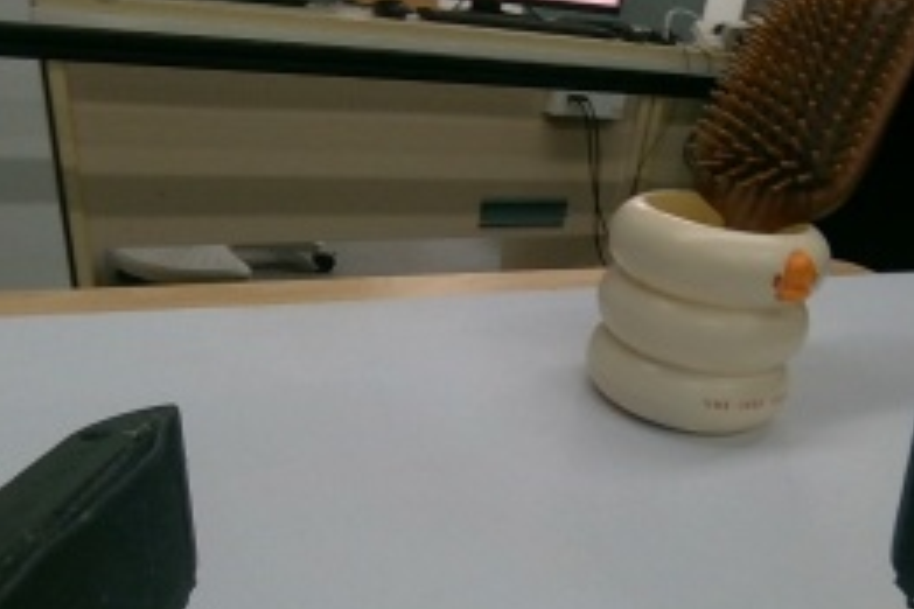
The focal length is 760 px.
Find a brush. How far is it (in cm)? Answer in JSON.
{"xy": [796, 117], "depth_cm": 35.0}
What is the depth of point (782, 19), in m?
0.371
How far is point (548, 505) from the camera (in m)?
0.308
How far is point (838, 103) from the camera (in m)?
0.343
